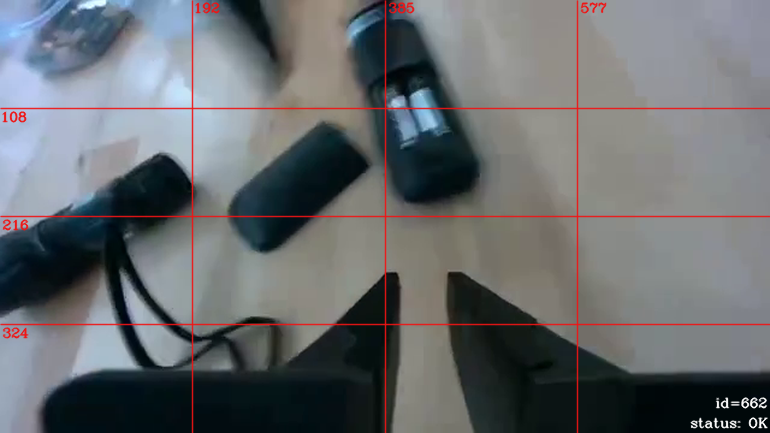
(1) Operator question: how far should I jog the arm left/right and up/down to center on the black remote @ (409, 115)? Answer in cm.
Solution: 0.0 centimetres to the left and 3.9 centimetres up
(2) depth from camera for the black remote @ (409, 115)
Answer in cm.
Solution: approximately 18.3 centimetres
